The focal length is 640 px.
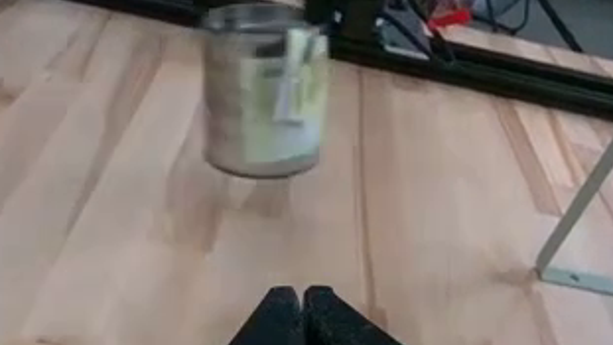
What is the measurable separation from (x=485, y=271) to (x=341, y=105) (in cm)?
21.8

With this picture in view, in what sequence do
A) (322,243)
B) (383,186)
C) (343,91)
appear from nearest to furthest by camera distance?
(322,243)
(383,186)
(343,91)

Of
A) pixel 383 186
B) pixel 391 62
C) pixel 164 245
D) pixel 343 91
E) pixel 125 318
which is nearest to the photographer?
pixel 125 318

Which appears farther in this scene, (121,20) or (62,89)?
(121,20)

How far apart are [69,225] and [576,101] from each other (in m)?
0.54

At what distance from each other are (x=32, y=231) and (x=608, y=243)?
42.0 cm

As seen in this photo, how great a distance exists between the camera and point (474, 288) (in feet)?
1.41

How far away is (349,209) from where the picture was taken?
0.47m

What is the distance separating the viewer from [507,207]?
0.52 meters

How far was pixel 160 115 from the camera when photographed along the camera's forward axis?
516mm

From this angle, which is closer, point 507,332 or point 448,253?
point 507,332

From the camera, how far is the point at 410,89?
66.0 cm

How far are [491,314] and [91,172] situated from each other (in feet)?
0.92

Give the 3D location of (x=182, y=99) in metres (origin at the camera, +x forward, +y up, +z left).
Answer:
(0.541, 0.061, 0.105)

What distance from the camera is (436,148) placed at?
0.57m

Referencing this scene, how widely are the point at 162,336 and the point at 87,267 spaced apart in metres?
0.07

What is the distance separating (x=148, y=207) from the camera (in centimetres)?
41.8

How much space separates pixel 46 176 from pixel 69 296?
0.11 m

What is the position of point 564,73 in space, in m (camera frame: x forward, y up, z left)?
(0.745, 0.108, -0.284)

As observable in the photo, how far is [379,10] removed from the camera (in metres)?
0.67

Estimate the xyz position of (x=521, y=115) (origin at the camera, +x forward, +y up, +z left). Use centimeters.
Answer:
(66.9, 5.6, -21.3)

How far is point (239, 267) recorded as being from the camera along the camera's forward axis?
1.290 ft

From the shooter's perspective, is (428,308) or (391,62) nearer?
(428,308)
